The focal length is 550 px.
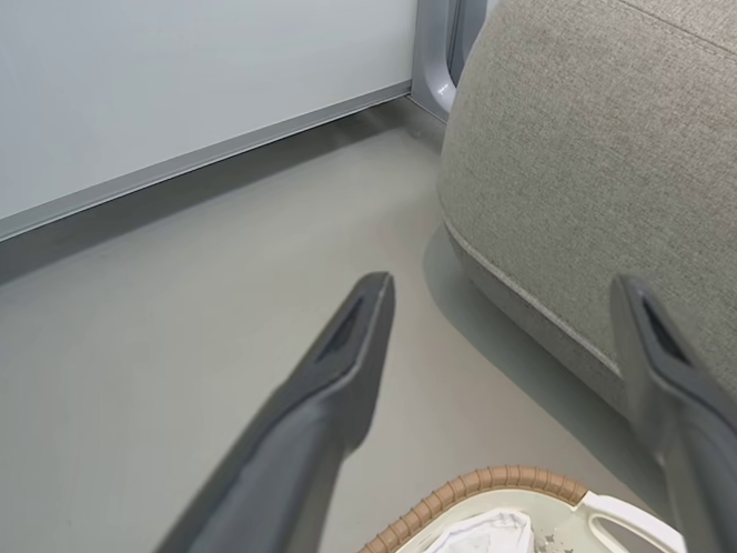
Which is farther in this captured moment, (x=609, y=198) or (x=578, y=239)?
(x=578, y=239)

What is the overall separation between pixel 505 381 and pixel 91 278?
384 millimetres

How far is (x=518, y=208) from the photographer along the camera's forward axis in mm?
359

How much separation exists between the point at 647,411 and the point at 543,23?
29.5 centimetres

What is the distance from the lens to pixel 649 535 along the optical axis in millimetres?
239

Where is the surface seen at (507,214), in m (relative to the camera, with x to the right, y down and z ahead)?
(0.099, -0.044, 0.371)

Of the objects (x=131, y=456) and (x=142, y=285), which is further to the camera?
(x=142, y=285)

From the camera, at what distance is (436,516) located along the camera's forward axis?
0.877 ft

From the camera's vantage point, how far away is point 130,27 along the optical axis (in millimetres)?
445

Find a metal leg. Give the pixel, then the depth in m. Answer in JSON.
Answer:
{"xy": [435, 17], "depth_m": 0.610}

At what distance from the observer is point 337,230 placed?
595 millimetres

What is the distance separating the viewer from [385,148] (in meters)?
0.70

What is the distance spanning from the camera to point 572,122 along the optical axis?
0.30m

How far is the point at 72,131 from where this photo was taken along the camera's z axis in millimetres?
471

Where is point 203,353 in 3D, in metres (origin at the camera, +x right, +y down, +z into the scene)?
(-0.133, 0.064, 0.491)

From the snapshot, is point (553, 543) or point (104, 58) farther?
point (104, 58)

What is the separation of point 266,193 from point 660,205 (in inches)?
17.67

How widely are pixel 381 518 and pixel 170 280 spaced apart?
0.956ft
